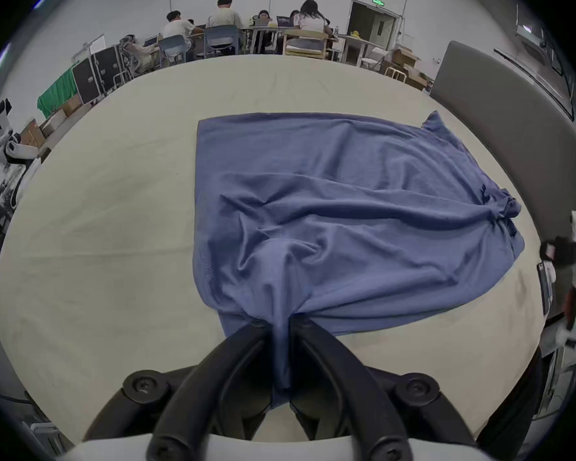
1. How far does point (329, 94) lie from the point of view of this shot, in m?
around 0.377 meters
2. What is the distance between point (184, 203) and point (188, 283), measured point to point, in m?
around 0.087 meters
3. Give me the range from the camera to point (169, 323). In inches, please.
around 4.6 inches
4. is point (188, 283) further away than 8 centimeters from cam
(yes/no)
yes
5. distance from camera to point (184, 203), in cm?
around 17.7 centimeters
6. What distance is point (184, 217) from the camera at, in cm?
around 16.8 centimeters
